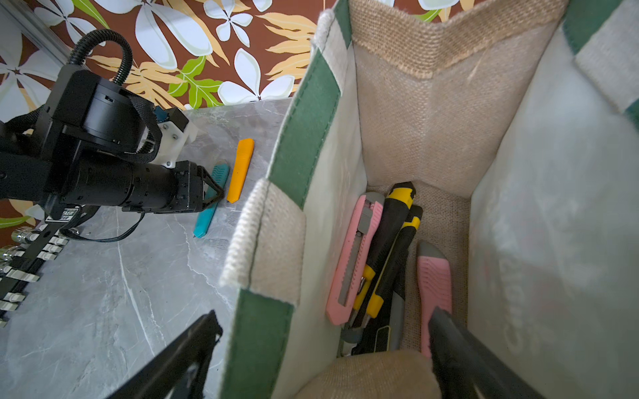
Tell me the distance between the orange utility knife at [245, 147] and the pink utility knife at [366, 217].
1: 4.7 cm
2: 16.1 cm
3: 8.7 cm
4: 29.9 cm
4
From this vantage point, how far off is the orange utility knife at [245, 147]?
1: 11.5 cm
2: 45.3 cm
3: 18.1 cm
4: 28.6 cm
2
